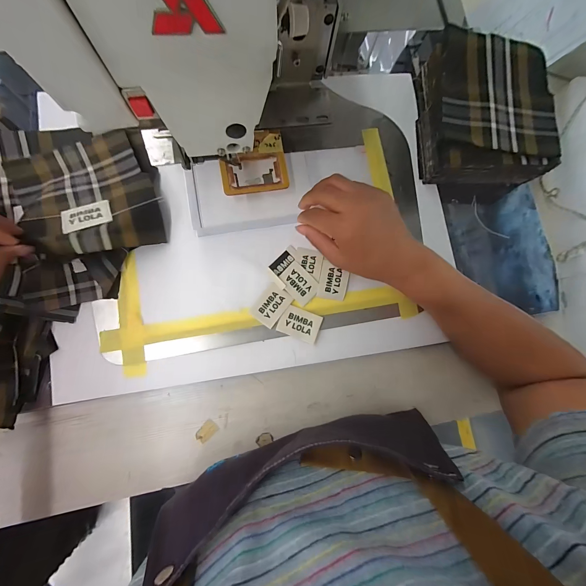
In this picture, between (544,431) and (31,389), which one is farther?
(31,389)

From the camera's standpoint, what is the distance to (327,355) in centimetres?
31.4

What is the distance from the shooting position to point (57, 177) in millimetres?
310

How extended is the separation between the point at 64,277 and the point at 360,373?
371 mm

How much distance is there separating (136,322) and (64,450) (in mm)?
165

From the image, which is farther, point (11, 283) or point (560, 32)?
point (560, 32)

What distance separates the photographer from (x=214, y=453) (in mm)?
304

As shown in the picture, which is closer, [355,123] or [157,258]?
[157,258]

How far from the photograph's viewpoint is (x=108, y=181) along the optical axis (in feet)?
1.022

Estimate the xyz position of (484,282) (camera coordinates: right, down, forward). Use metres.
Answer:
(0.257, -0.014, 0.345)

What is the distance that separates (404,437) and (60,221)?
1.380 feet

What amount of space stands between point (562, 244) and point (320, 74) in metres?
0.402

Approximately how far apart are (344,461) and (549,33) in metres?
0.608

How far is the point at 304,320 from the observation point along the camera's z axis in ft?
1.025

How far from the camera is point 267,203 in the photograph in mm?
335

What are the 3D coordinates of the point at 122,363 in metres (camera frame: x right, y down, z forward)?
(-0.195, 0.081, 0.293)

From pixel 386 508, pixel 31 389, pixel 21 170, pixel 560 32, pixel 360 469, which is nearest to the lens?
pixel 386 508

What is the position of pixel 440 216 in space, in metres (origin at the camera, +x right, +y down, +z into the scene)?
(0.203, -0.105, 0.353)

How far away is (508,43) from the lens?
0.335 m

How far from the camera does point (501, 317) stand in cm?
27.0

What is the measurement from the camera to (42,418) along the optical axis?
29.4cm

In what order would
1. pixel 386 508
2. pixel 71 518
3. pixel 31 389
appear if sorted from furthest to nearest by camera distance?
pixel 71 518 → pixel 31 389 → pixel 386 508

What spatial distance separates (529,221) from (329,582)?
464 millimetres
